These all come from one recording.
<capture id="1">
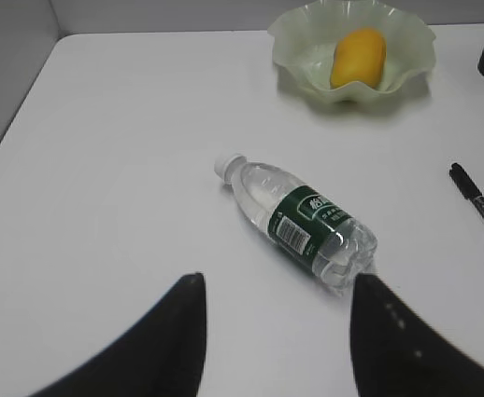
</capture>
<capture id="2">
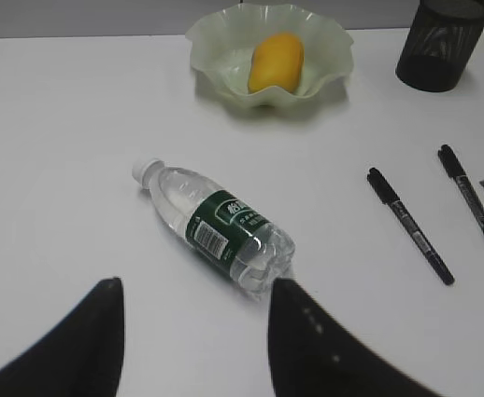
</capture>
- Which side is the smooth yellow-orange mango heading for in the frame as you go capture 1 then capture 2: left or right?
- Left.
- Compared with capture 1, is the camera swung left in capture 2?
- No.
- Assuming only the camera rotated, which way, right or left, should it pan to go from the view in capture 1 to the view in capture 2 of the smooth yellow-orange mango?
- Right.
